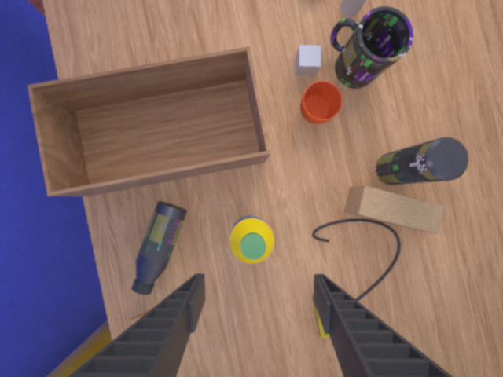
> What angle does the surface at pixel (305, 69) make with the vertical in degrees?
approximately 2°
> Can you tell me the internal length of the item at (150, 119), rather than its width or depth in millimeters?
approximately 275 mm
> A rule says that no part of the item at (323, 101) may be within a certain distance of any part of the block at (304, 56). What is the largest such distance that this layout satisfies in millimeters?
approximately 27 mm
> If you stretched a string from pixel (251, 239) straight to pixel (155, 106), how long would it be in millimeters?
approximately 276 mm
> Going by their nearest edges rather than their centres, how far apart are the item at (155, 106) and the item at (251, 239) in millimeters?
approximately 78 mm
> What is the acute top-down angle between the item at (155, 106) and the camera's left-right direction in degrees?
approximately 11°
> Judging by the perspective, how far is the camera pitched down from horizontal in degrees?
approximately 87°
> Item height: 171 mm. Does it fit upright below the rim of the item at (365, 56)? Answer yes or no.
no
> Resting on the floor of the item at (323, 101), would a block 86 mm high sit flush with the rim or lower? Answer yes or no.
no
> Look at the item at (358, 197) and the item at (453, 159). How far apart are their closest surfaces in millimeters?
approximately 19 mm
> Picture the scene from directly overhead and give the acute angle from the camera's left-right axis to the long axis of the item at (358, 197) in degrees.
approximately 14°
